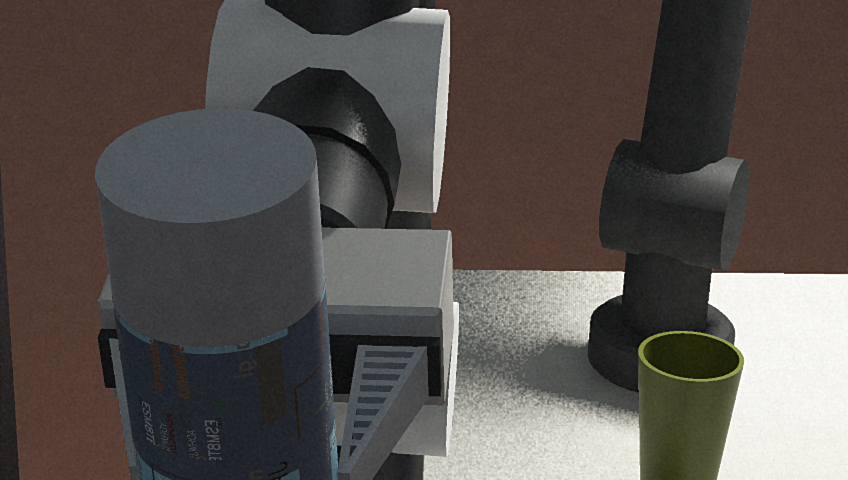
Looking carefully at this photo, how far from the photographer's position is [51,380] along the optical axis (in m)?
2.932

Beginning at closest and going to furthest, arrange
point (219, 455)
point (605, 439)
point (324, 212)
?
point (219, 455) < point (324, 212) < point (605, 439)

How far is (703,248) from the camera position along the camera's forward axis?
4.315ft

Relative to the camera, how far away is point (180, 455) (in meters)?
0.542

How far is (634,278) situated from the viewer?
53.50 inches

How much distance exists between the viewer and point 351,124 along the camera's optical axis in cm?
71.4

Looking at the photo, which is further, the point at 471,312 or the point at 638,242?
the point at 471,312

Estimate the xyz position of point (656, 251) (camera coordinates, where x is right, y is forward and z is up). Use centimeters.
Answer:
(16.2, 133.6, -0.8)

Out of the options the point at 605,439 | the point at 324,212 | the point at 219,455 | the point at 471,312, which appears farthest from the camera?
the point at 471,312

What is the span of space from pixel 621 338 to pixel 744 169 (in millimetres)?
147

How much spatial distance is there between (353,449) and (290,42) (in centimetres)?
21.4

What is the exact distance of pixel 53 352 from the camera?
9.885ft

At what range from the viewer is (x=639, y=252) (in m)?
1.346

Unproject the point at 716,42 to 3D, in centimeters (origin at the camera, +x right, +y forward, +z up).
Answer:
(19.8, 130.2, 13.4)

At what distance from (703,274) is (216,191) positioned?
2.888 ft

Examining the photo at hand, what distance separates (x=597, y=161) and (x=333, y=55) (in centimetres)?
308.8

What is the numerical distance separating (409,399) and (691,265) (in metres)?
0.748

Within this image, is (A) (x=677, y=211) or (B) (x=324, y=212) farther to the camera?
(A) (x=677, y=211)

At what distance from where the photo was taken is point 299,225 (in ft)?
1.686

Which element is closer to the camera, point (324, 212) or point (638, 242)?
point (324, 212)

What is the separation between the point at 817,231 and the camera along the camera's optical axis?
3539mm

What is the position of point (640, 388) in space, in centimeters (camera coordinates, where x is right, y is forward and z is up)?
(13.5, 120.2, -9.3)

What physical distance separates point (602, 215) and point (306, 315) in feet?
2.680
